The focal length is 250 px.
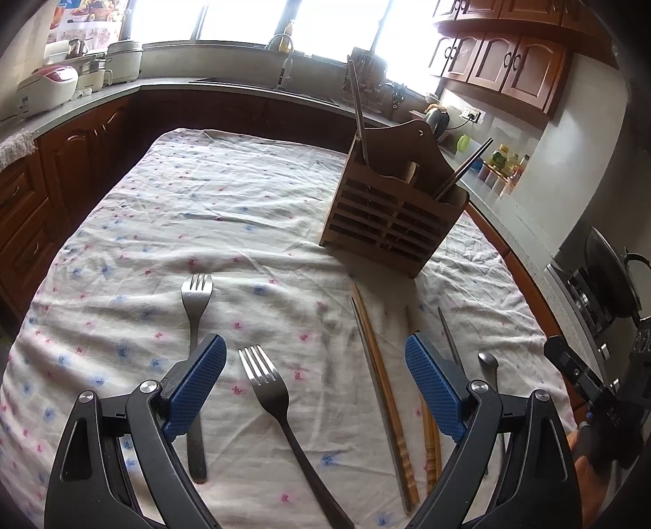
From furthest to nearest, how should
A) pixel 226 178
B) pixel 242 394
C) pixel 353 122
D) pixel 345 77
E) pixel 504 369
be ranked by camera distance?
1. pixel 345 77
2. pixel 353 122
3. pixel 226 178
4. pixel 504 369
5. pixel 242 394

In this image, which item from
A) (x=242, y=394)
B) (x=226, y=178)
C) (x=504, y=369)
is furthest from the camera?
(x=226, y=178)

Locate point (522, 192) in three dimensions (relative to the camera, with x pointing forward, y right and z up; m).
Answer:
(0.729, 0.859, 0.305)

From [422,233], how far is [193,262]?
0.261 m

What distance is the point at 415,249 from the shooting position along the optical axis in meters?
0.300

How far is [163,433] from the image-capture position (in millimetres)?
54

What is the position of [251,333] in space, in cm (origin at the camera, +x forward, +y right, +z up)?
(20.6, -5.2, -5.6)

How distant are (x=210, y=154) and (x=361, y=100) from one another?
1.377 m

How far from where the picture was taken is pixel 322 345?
0.708 ft

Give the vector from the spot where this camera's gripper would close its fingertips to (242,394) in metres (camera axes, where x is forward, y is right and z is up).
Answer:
(0.035, -0.053, -0.061)

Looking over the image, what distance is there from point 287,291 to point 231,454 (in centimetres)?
16.0

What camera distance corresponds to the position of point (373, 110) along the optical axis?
1.400m

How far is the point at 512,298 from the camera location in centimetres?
37.7

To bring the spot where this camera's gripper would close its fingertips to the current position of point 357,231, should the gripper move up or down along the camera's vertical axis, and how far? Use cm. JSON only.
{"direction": "up", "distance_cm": 7.7}

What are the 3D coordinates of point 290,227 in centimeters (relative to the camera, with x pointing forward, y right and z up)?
(32.3, -3.0, 5.2)

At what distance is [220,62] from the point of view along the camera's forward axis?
3.959ft

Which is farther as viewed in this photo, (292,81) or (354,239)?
(292,81)

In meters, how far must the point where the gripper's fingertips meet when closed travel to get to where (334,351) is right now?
0.096

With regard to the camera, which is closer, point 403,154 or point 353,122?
point 403,154

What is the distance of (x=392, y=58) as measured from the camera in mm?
1362

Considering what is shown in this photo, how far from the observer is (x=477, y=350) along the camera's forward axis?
0.860 ft

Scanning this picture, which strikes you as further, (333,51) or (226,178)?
(333,51)

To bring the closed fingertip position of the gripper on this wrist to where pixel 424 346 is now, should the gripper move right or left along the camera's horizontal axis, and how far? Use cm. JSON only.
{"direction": "right", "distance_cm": 4.8}

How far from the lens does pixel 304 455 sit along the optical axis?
5.64 inches

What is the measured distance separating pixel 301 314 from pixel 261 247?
98 millimetres

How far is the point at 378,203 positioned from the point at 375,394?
197 mm

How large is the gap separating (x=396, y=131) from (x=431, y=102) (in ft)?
6.054
